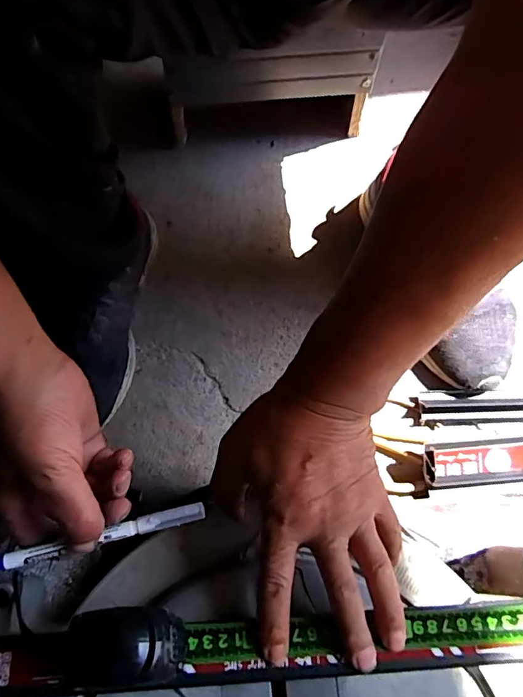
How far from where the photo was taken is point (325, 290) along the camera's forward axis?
570mm

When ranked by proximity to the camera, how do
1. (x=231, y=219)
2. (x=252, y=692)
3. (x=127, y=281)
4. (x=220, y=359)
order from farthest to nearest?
(x=231, y=219) > (x=220, y=359) > (x=127, y=281) > (x=252, y=692)

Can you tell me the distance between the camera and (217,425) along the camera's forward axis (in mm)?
512

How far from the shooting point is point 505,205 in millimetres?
232

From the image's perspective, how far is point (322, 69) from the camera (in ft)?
1.938

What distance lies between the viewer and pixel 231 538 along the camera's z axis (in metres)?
0.379

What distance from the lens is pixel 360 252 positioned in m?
0.286

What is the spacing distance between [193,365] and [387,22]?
0.364 metres

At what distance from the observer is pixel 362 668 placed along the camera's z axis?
0.314 m

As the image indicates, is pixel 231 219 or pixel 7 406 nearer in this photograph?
pixel 7 406

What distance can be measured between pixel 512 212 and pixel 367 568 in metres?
0.224

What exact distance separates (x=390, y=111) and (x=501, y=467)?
81.8 cm

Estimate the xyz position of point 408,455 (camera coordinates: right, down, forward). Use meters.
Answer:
(0.145, 0.107, 0.491)

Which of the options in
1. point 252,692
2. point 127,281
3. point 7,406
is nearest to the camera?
point 7,406

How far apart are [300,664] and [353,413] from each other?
6.66 inches

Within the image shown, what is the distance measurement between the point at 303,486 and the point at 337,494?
0.082 feet

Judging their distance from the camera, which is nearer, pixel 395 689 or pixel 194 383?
pixel 395 689

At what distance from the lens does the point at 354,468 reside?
0.325m

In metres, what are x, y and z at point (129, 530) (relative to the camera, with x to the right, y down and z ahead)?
(-0.092, 0.125, 0.327)

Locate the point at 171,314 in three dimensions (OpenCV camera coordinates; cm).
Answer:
(-10.8, -4.0, 56.7)

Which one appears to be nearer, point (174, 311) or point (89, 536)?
point (89, 536)

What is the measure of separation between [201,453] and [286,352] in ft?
0.476

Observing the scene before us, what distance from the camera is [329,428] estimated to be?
315 mm
